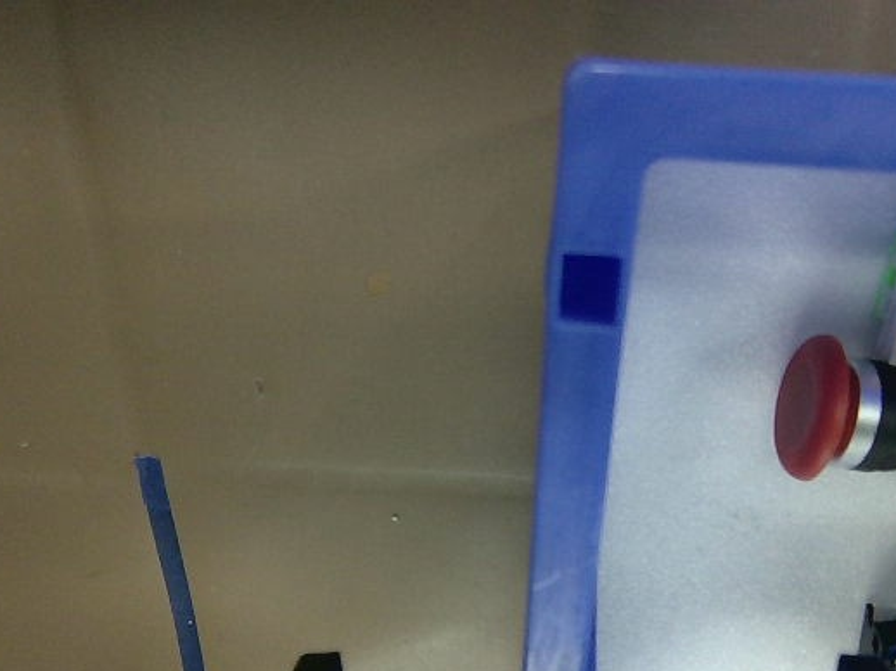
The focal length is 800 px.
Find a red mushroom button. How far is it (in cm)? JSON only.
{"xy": [813, 407], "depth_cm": 20.2}
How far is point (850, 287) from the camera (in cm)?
22.7
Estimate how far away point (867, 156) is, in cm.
10.4
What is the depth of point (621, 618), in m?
0.28
